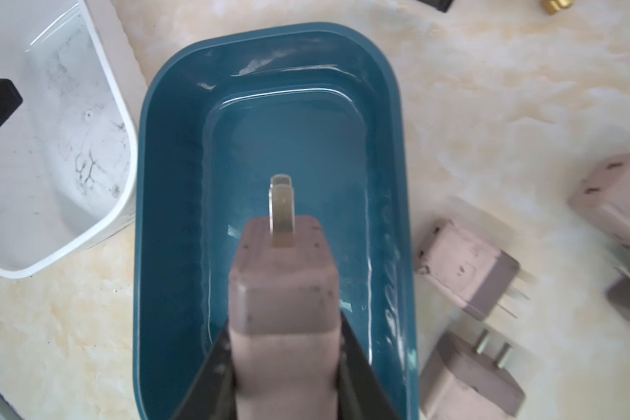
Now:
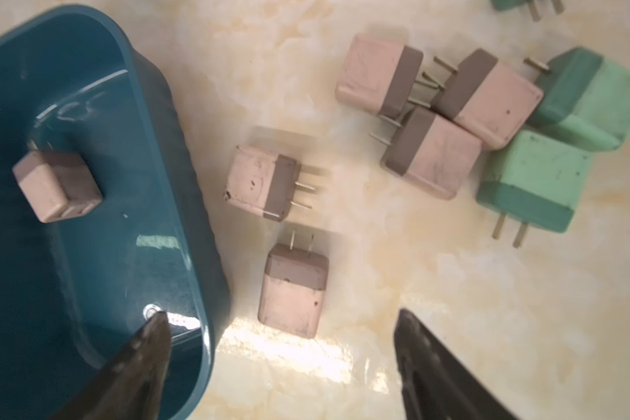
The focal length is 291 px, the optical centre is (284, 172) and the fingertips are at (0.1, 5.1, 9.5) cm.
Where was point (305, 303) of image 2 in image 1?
out of view
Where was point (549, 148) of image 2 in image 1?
out of view
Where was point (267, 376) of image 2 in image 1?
out of view
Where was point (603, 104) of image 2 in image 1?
out of view
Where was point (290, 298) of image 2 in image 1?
[473, 409]
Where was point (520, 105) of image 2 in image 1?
out of view
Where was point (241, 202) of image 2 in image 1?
[441, 283]
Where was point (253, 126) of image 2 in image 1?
[453, 196]
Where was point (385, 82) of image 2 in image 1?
out of view
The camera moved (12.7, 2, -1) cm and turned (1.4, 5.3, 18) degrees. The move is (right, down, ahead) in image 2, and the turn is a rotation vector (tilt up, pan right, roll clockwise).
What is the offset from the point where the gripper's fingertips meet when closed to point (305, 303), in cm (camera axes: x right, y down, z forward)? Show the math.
Match in image 1: out of view, so can't triangulate
Estimated depth ≈ 18.8 cm
Right of the camera ≈ 1.3 cm
Down from the camera ≈ 7.9 cm
From the fingertips = (right, down, depth) - fingertips = (1.3, 7.9, 18.8) - (0.1, 5.1, 9.5) = (1.2, 2.8, 9.3) cm
If I closed now, would that point be between the fingertips? no
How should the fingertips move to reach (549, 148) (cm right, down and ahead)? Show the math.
Match in image 1: out of view, so can't triangulate
Estimated depth ≈ 16.9 cm
Right of the camera = (x - centre x) · depth / focal length = (549 - 284) · 16.9 / 291 = 15.4 cm
Down from the camera = (y - centre y) · depth / focal length = (148 - 172) · 16.9 / 291 = -1.4 cm
From the fingertips = (right, down, depth) - fingertips = (15.4, -1.4, 16.9) - (0.1, 5.1, 9.5) = (15.3, -6.5, 7.4) cm
If I closed now, would that point be between the fingertips? no
